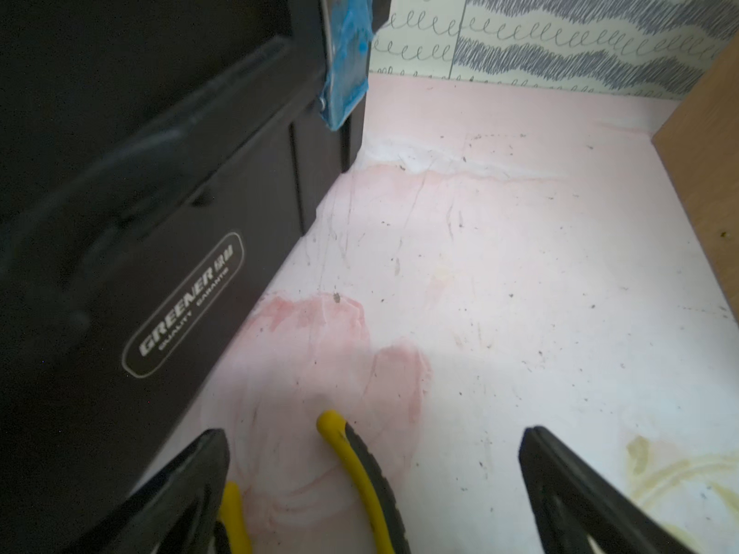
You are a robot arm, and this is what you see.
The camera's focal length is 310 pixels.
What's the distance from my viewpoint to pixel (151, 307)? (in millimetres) It's roughly 101 mm from the lens.
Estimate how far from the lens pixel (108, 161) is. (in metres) That's 0.073 m.
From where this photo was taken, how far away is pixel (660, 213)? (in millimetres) Around 241 mm.
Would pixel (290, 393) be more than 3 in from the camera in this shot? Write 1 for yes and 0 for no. 1
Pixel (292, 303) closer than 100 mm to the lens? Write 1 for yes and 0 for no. 0
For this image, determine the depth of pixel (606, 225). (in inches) Somewhere near 9.1 in.
